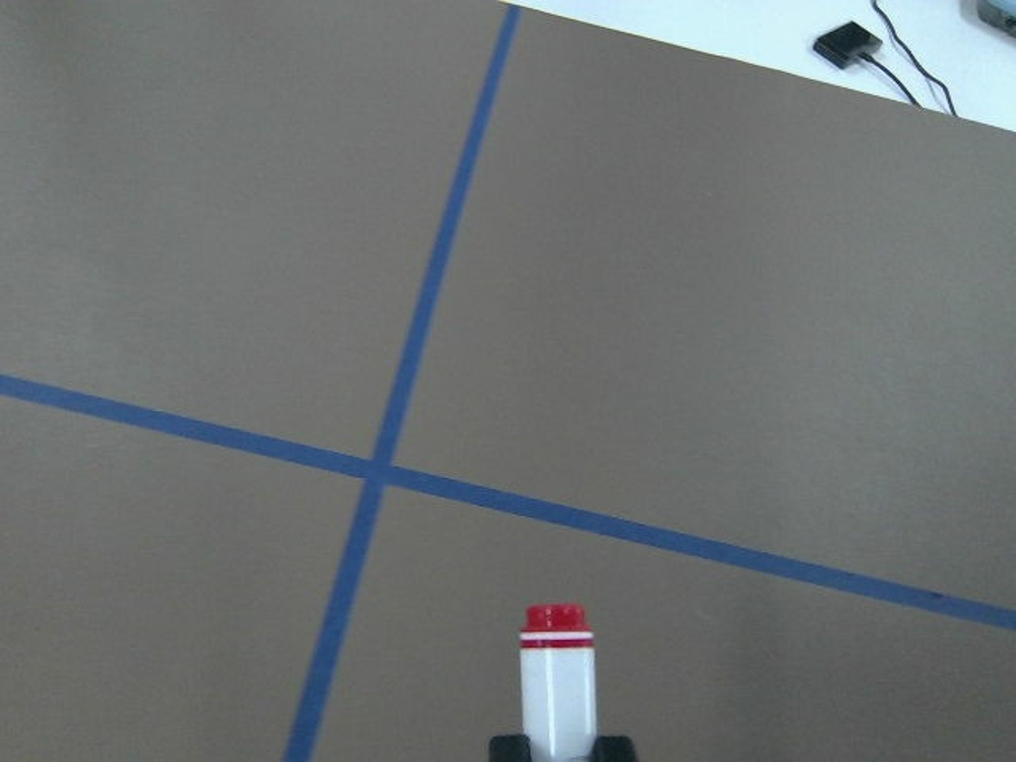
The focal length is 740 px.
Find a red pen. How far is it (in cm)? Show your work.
Location: (556, 675)
Edges: (520, 684), (595, 681)
Size in pixels = sqrt((595 - 520)^2 + (684 - 681)^2) = 75 px
Real size ≈ 1.6 cm
Distance = focal length * real size / size in pixels = 740 * 1.6 / 75 = 15.8 cm
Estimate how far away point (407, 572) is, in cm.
34.0
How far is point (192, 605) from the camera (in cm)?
31.9
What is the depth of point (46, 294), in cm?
39.6
